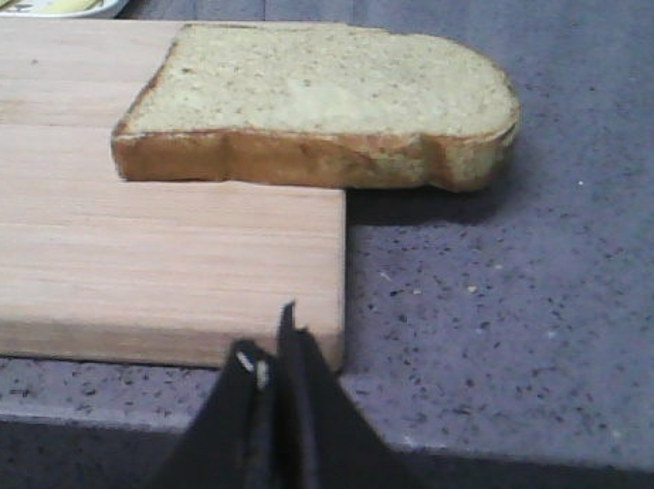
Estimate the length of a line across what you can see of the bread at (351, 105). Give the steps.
Actual span: about 14.0 cm
Opposite edges: (136, 98), (518, 112)
Apparent span = sqrt((518 - 136)^2 + (112 - 98)^2) = 382 px
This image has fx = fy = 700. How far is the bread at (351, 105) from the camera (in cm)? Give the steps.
Distance from the camera = focal length * actual span / apparent span = 700 * 14.0 / 382 = 25.7 cm
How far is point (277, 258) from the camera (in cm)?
20.9
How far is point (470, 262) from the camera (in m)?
0.231
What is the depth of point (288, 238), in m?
0.218
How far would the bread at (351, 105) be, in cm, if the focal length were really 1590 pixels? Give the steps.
Distance from the camera = focal length * actual span / apparent span = 1590 * 14.0 / 382 = 58.3 cm
